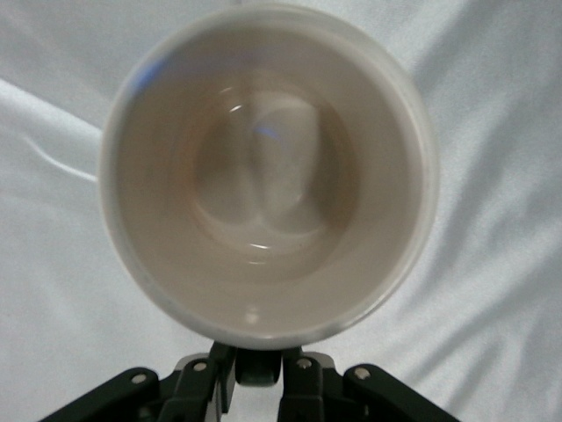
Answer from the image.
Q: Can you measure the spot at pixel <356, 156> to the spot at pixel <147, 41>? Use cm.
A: Roughly 11.7 cm.
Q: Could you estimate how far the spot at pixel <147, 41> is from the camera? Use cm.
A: Roughly 16.6 cm.
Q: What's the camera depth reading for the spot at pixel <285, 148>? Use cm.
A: Roughly 16.7 cm.
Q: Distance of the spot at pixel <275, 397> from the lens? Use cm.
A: Roughly 19.3 cm.
